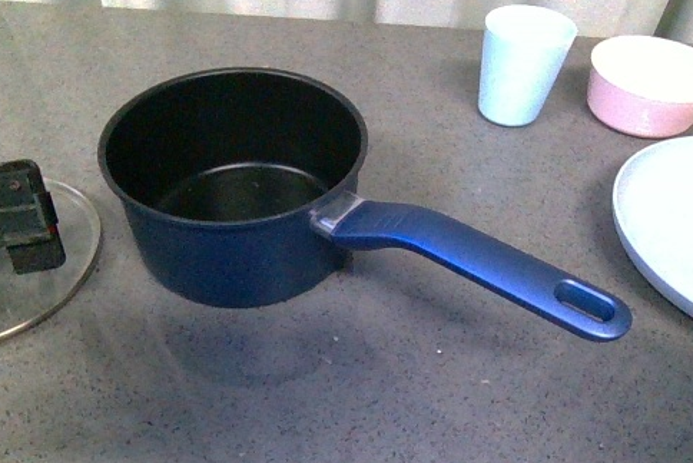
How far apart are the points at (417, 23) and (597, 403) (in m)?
0.517
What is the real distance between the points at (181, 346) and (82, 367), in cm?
6.1
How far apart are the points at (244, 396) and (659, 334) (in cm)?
28.3
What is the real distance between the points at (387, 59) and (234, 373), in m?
0.427
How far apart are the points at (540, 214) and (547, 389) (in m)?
0.168
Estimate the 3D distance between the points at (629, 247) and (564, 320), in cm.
18.0
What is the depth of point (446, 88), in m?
0.576
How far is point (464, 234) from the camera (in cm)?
29.9
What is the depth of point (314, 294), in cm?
38.8
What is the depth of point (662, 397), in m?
0.349
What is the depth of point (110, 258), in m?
0.413
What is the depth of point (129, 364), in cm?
35.6
